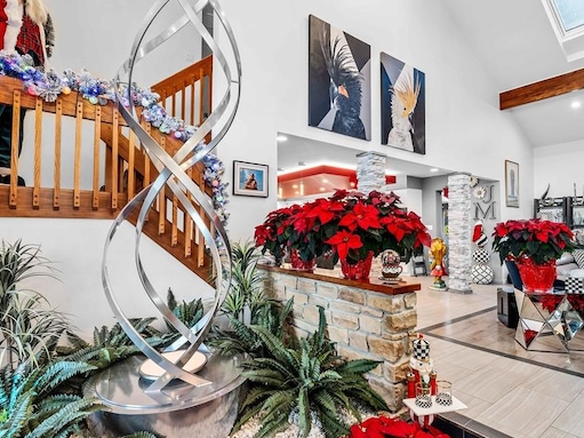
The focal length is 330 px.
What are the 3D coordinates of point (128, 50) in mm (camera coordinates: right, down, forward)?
(-2133, -2212, 4462)

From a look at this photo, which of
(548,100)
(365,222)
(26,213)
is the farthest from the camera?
(548,100)

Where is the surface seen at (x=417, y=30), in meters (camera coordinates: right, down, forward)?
(2.08, -3.10, 5.25)

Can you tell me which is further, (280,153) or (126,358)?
(280,153)

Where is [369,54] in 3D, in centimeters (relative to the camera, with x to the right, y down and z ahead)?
(110, -230, 451)

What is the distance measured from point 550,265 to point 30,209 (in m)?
3.88

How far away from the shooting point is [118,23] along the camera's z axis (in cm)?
437

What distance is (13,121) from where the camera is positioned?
2.20 m

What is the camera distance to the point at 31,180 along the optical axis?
3.71m

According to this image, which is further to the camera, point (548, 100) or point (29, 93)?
point (548, 100)

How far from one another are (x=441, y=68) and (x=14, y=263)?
629 centimetres

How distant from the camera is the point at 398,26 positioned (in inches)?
195

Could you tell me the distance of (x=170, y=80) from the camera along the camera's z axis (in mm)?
3842

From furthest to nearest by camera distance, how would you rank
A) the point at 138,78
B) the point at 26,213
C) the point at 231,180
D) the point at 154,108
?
the point at 138,78
the point at 231,180
the point at 154,108
the point at 26,213

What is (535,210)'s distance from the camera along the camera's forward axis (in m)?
7.54

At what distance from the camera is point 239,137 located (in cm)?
338

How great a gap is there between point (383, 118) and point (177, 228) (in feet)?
10.8

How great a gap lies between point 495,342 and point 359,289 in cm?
198

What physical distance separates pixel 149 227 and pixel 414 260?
6.46m

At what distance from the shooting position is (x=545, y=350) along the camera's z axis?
2731 millimetres

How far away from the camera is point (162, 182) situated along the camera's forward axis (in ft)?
5.42

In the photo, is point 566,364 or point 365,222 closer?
point 365,222

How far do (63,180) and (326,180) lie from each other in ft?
15.5
